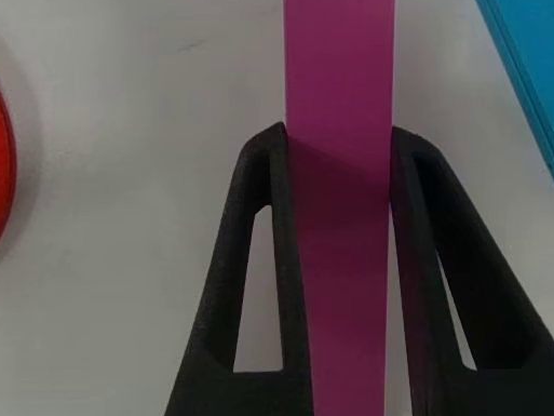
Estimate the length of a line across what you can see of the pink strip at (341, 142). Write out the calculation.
Actual span ≈ 1.7 cm
Edges: (289, 142), (390, 142)
Span in the image = 390 − 289 = 101 px
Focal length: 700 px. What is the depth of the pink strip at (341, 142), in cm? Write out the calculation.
Depth = focal length × actual span / span in the image = 700 × 1.7 / 101 = 11.8 cm
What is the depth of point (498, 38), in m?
0.153
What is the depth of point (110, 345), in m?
0.140
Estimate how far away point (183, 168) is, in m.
0.144
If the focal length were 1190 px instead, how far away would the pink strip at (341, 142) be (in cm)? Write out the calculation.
Depth = focal length × actual span / span in the image = 1190 × 1.7 / 101 = 20.0 cm
